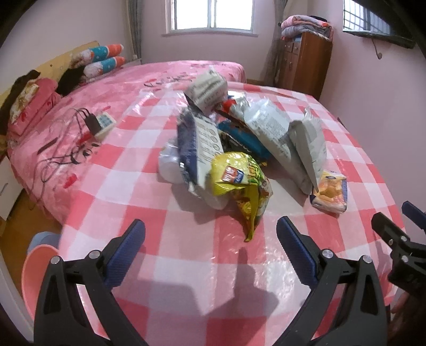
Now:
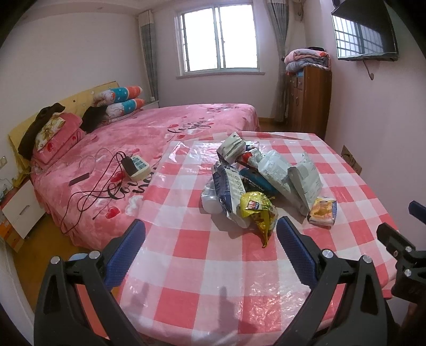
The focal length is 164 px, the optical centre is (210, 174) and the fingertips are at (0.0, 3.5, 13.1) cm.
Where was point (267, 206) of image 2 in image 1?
[257, 178]
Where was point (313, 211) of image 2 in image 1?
[319, 190]
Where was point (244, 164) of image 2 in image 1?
[224, 114]
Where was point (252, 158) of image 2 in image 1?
[236, 106]
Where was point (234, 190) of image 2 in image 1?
[206, 149]
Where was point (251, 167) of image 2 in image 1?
[234, 119]
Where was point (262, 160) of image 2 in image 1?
[250, 109]
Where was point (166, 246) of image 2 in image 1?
[108, 230]
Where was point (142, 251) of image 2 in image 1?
[80, 236]
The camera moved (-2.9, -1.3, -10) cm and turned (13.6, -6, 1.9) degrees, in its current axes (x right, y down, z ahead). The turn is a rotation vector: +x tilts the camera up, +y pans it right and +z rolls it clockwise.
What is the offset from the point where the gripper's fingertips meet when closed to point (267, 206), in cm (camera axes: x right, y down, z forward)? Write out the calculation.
Same point in image 1: (257, 178)
Lens distortion: too large to triangulate
Estimated depth ~ 23.0 cm
Right of the camera ~ 8.5 cm
Down from the camera ~ 4.8 cm
Offset = (right, down, depth) - fingertips = (8.5, 4.8, 23.0) - (0.0, 3.5, 13.1) = (8.5, 1.3, 9.9) cm
Between the fingers? no
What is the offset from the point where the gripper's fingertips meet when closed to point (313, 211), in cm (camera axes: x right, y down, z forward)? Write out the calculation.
Same point in image 1: (319, 190)
Lens distortion: too large to triangulate
Estimated depth ~ 26.1 cm
Right of the camera ~ 19.7 cm
Down from the camera ~ 7.2 cm
Offset = (right, down, depth) - fingertips = (19.7, 7.2, 26.1) - (0.0, 3.5, 13.1) = (19.7, 3.7, 13.0) cm
Between the fingers? no
